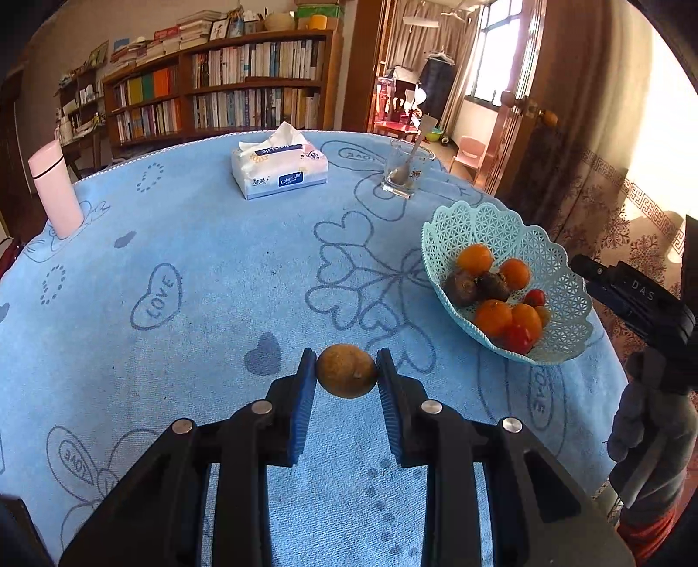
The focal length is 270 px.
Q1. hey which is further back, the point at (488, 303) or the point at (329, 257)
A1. The point at (329, 257).

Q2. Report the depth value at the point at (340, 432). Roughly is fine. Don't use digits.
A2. Seventeen centimetres.

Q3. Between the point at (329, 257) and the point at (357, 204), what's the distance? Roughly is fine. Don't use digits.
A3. Eleven centimetres.

